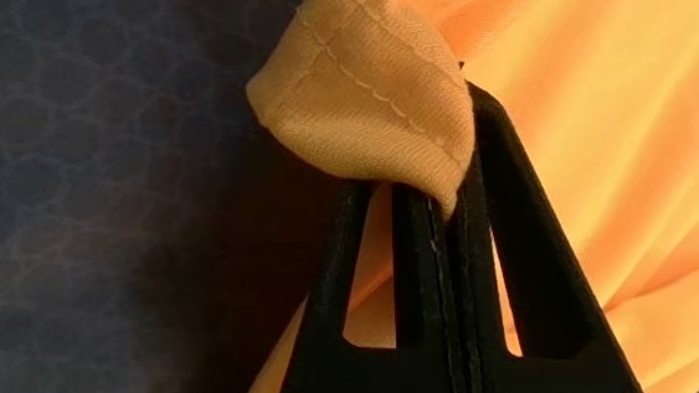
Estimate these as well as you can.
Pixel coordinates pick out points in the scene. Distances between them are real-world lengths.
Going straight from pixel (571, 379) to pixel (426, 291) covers 1.8 centimetres.
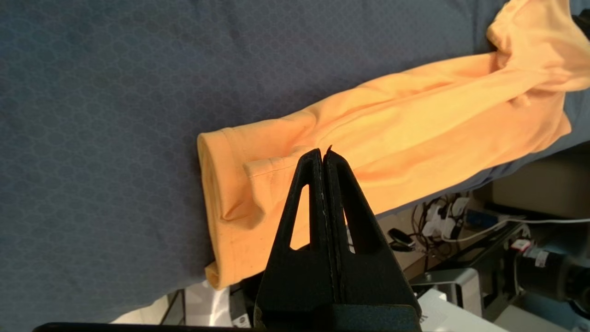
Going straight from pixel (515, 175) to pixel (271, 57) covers 132.4 centimetres.
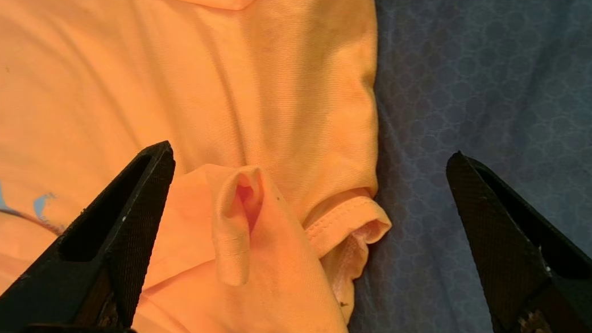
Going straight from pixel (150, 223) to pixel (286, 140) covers 7.9 centimetres.
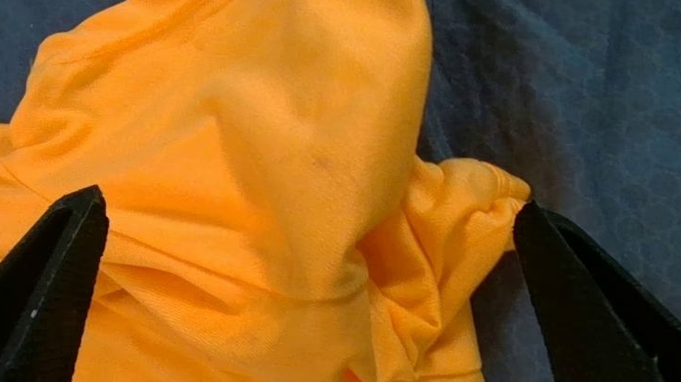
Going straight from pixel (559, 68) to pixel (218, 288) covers 12.3 centimetres.
